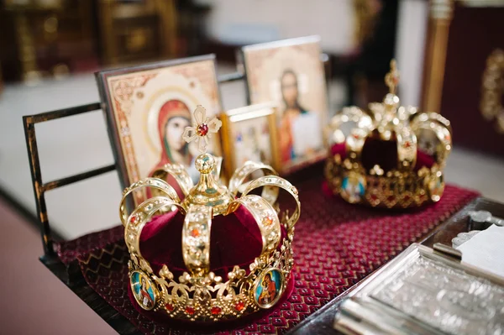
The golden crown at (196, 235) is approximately 8.5 inches in width.
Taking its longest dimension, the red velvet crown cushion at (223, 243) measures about 6.4 inches.
